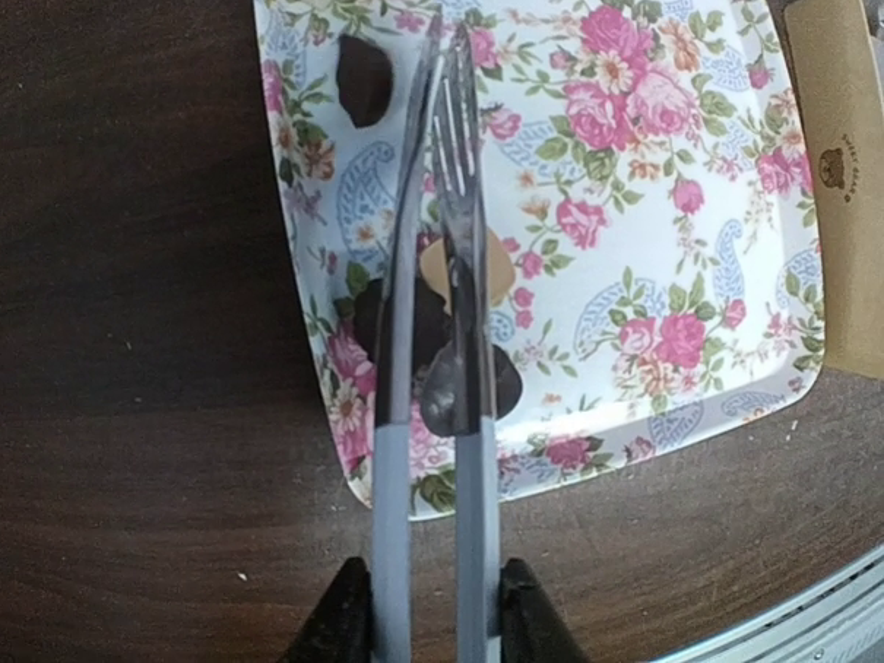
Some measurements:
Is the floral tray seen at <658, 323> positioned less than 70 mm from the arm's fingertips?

No.

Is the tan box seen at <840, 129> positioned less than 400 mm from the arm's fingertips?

Yes.

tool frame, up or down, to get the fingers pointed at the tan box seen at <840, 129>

Up.

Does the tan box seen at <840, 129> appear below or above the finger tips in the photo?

Above.

